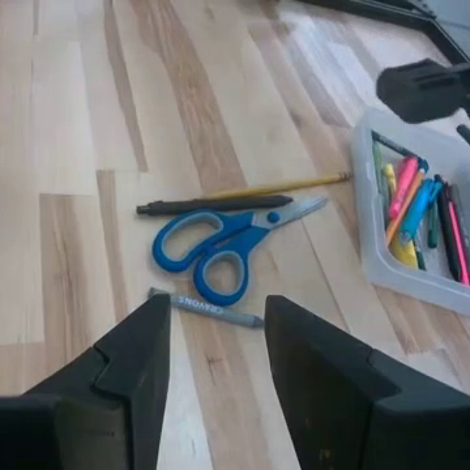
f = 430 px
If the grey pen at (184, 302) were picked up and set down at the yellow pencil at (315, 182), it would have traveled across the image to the right.
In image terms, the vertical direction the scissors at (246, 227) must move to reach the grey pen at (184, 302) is down.
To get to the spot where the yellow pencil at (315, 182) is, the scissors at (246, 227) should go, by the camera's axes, 7.8 cm right, 4.6 cm up and 6.9 cm forward.
